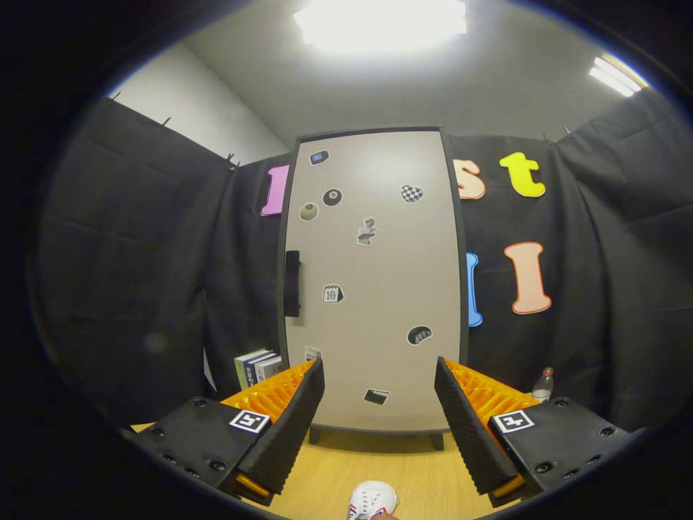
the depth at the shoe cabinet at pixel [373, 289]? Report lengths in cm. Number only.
45.6
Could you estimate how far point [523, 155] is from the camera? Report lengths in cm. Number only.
86.1
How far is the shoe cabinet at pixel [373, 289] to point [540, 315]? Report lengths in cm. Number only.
82.2
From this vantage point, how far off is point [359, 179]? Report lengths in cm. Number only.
50.1
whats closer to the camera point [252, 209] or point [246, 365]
point [246, 365]
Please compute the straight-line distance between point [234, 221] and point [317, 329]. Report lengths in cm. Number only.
105.4
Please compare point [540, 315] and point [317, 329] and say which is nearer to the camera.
point [317, 329]
